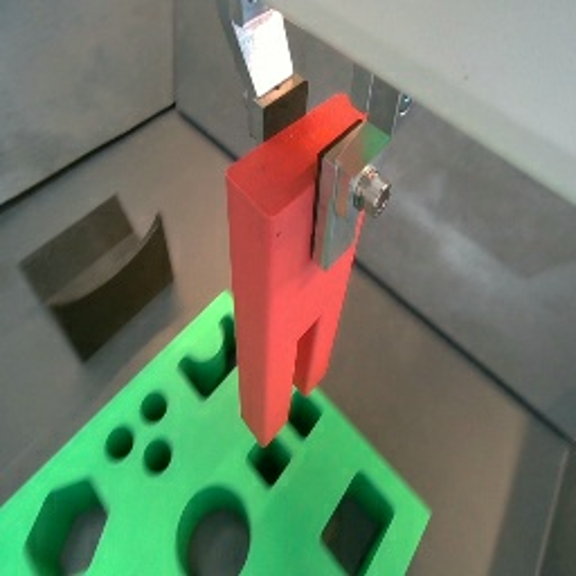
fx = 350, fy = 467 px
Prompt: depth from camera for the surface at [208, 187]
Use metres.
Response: 0.499 metres

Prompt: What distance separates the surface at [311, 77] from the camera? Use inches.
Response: 18.9 inches

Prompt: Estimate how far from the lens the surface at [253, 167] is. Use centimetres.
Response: 12.1 centimetres

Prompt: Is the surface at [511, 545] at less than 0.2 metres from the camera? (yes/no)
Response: no

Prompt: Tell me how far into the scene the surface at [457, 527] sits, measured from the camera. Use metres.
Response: 0.306 metres

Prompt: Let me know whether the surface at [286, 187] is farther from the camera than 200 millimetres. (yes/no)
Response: no

